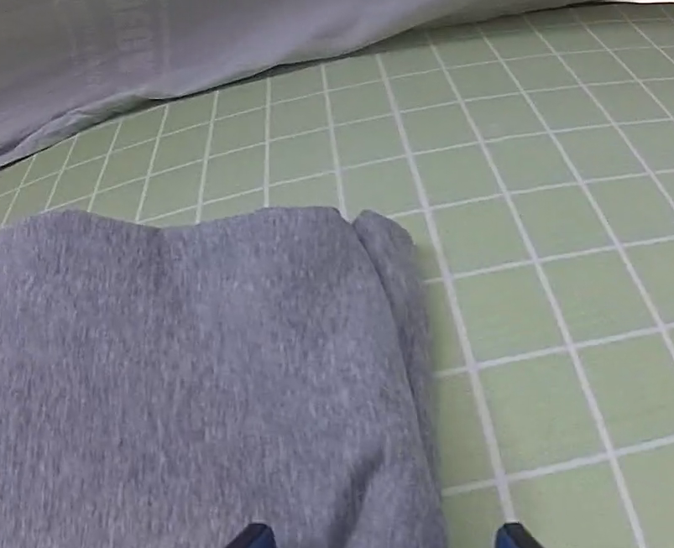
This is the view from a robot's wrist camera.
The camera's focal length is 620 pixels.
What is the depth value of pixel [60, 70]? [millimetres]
437mm, roughly.
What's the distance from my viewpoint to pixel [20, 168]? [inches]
The depth is 17.2in.
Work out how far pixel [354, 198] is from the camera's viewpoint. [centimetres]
Roughly 30.4cm from the viewpoint.
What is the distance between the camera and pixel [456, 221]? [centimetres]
27.8cm, roughly.
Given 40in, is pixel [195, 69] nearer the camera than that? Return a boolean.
True
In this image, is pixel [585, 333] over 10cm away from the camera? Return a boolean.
True
